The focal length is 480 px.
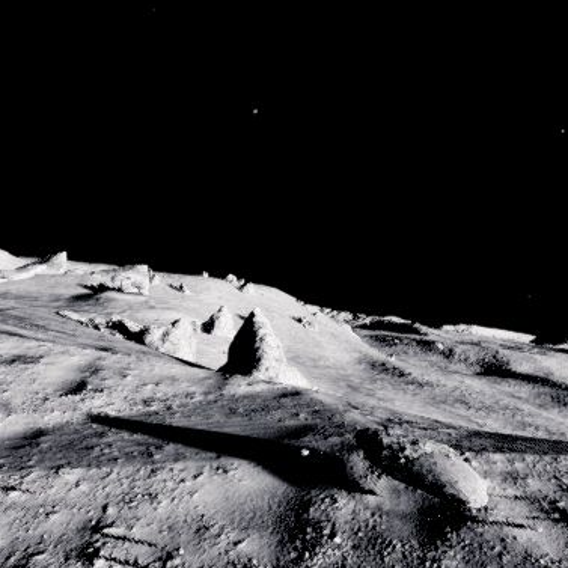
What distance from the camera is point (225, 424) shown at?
5.79 meters

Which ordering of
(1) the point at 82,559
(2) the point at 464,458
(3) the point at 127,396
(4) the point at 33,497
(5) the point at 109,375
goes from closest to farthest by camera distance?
(1) the point at 82,559, (4) the point at 33,497, (2) the point at 464,458, (3) the point at 127,396, (5) the point at 109,375

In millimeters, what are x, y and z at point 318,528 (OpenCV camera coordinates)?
(250, 1898, 3710)

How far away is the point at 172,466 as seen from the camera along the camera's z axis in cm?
422

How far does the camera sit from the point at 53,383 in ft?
20.6

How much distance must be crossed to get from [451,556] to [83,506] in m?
2.74

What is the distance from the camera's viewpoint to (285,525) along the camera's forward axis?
370 centimetres

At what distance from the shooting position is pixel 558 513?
13.5ft

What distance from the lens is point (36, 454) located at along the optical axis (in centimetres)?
440

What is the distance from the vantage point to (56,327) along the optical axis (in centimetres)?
1104

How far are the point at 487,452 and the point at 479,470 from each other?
616mm

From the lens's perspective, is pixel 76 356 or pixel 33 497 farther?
pixel 76 356

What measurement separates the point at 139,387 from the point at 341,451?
3386mm

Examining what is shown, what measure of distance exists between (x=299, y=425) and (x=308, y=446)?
87 centimetres

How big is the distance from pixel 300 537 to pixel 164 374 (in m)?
4.52

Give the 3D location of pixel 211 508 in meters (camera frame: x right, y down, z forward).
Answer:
(-0.59, 1.81, 3.76)

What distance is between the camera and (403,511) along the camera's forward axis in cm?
400

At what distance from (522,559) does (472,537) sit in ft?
1.11

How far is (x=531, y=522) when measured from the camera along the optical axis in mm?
3906

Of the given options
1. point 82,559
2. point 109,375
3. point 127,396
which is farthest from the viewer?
point 109,375

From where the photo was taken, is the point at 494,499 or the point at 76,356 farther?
the point at 76,356

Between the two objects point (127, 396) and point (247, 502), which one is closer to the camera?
point (247, 502)

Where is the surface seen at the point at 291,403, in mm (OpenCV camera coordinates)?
(80, 1806, 7178)
